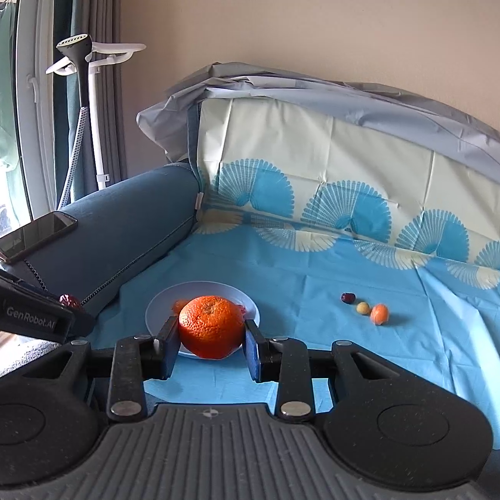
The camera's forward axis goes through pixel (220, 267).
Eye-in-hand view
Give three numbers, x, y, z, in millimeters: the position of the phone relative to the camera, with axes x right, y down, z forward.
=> (-326, -16, 385)
